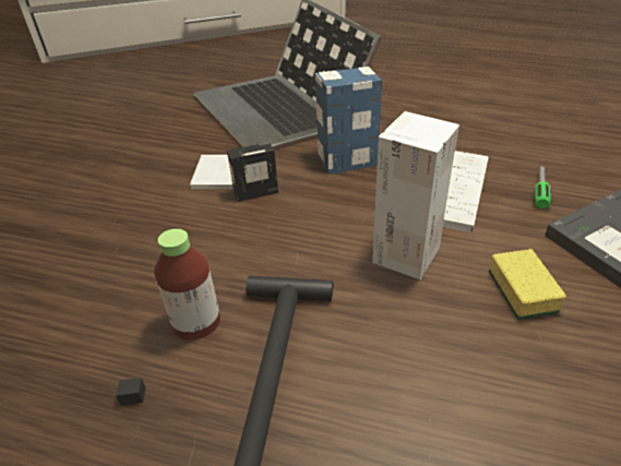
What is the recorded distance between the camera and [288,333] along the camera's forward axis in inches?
23.67

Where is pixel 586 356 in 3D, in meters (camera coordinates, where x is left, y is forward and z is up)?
(-0.331, 0.568, -0.148)

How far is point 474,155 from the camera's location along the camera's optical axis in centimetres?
90.8

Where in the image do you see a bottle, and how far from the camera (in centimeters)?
[186, 287], 56.9 centimeters

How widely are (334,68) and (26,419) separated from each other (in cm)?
80.3

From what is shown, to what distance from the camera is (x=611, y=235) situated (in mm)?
702

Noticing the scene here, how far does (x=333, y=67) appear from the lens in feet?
3.443

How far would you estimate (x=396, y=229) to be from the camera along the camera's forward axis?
65.4 centimetres

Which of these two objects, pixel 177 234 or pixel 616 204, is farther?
pixel 616 204

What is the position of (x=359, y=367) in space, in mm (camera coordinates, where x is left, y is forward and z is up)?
(-57, 577, -155)

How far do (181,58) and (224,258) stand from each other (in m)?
0.814

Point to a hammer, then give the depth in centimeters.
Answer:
[269,375], 54.6 centimeters

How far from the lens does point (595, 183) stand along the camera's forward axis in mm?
849

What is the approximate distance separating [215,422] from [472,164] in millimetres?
615

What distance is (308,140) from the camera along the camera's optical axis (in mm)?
999

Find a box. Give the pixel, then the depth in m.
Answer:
(253, 171), 0.819 m

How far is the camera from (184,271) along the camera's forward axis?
0.564 meters

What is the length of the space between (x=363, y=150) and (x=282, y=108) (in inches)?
10.78
